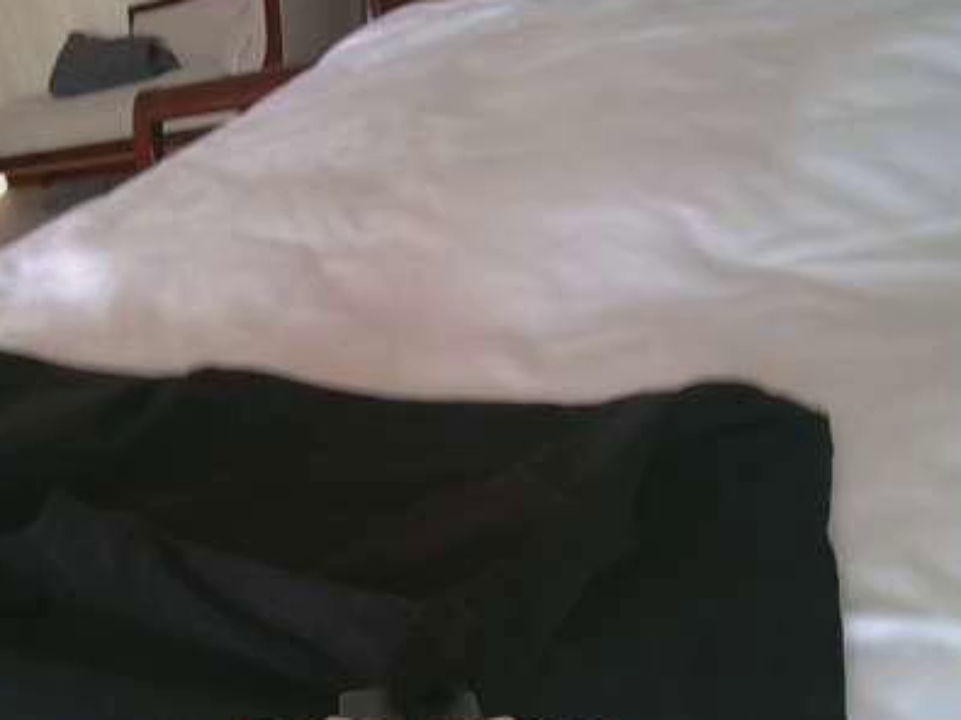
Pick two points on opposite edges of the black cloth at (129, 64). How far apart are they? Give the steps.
Physical span ≈ 45.5 cm
Edge pixels: (57, 64), (178, 64)
Apparent span = 178 - 57 = 121 px
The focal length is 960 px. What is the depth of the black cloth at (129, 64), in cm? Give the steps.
Depth = focal length × physical span / apparent span = 960 × 45.5 / 121 = 361.0 cm
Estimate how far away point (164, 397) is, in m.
0.439
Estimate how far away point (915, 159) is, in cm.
57.5
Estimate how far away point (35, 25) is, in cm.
393.9
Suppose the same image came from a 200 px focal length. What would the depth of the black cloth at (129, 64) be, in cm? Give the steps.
Depth = focal length × physical span / apparent span = 200 × 45.5 / 121 = 75.2 cm
